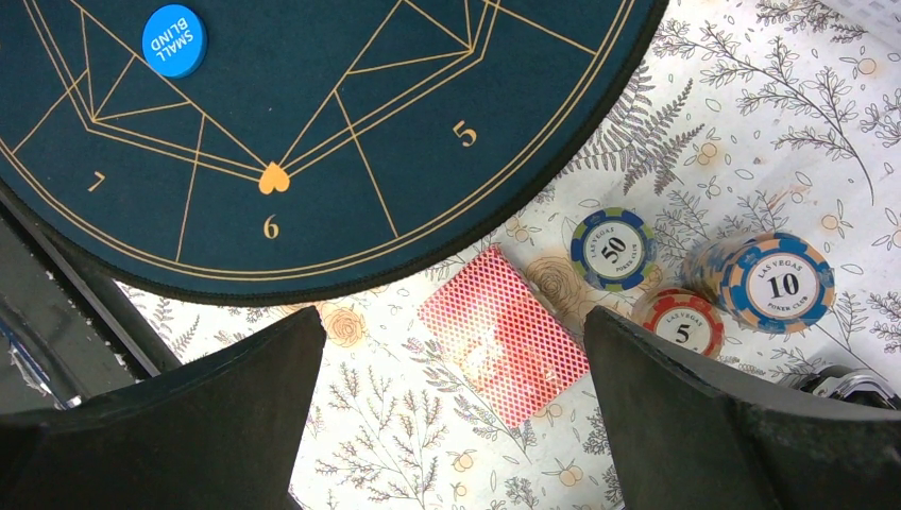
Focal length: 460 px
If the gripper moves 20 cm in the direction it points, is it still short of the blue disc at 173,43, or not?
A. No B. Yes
B.

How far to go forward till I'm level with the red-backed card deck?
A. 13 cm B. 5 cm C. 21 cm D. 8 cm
B.

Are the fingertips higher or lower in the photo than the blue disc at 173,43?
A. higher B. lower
B.

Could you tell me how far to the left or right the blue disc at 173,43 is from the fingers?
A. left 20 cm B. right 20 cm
A.

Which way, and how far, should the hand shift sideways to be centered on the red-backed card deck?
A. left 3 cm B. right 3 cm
B.

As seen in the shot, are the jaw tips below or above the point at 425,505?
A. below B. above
B.

